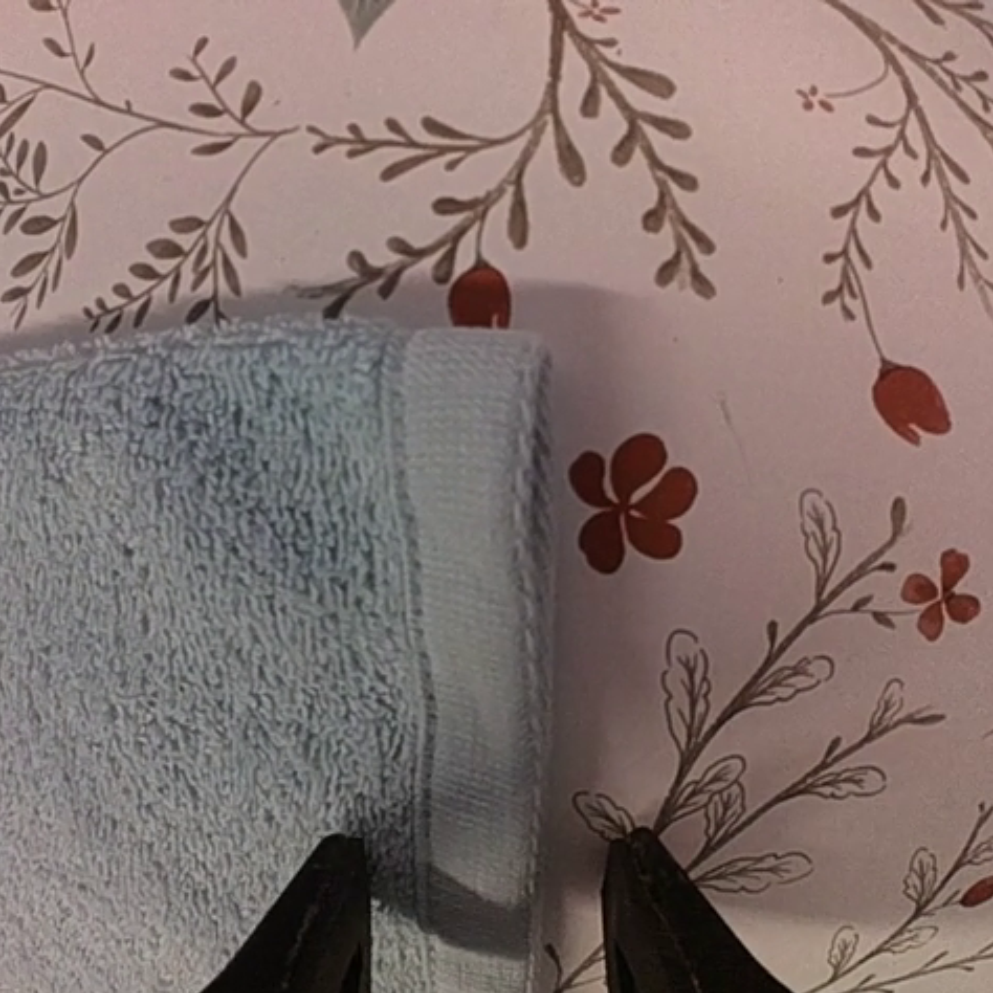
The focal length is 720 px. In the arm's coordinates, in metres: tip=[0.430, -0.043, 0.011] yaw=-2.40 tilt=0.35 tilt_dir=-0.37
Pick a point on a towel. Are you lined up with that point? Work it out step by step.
Towel: at (177, 606)
Where the gripper would land: (486, 861)
Error right in the picture ≈ -0.043 m
Error up in the picture ≈ 0.038 m
Picture right, in the arm's axes = (cos(yaw), sin(yaw)) = (cos(-2.40), sin(-2.40)) = (-0.737, -0.675)
Picture up, in the arm's axes = (-sin(yaw), cos(yaw)) = (0.675, -0.737)
Move = error right · picture right + error up · picture up = -0.043 · (-0.737, -0.675) + 0.038 · (0.675, -0.737) = (0.057, 0.001) m
Goal = tip + move = (0.430, -0.043) + (0.057, 0.001) = (0.487, -0.042) m
Distance to move = √(0.057² + 0.001²) = 0.057 m
Lined up (within 0.02 m)? 0.057 ≥ 0.02, so no
